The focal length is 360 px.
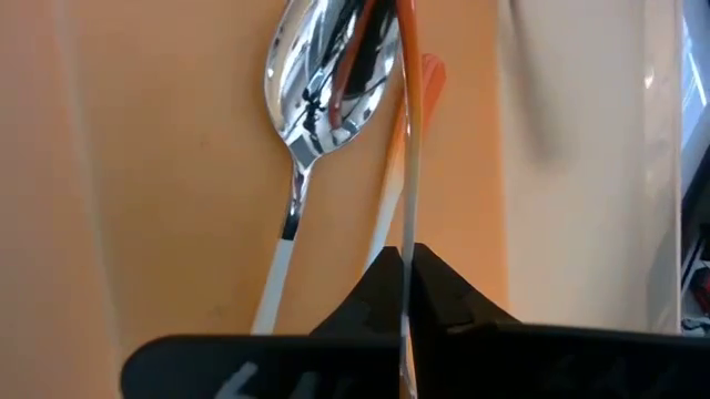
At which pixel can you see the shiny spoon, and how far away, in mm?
(322, 77), 113 mm

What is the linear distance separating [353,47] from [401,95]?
0.114ft

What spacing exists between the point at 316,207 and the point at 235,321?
48 millimetres

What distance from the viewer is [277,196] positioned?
5.01 inches

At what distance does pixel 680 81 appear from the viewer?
0.883 ft

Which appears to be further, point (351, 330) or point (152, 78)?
point (152, 78)

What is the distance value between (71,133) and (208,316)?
0.218 ft

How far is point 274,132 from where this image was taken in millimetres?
125

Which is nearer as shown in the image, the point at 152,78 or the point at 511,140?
the point at 152,78

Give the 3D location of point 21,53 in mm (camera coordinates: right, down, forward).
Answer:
(-87, -38, 92)

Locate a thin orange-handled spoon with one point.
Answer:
(411, 166)

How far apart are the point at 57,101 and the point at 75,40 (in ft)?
0.057

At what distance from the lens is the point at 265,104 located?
12.3 cm

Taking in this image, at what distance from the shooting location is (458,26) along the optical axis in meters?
0.155

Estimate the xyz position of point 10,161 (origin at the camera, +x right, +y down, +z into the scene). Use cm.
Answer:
(-8.8, -1.0, 9.0)

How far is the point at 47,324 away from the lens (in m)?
0.094

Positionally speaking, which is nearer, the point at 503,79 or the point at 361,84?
the point at 361,84

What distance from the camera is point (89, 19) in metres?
0.097

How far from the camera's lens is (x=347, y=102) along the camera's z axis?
0.118m
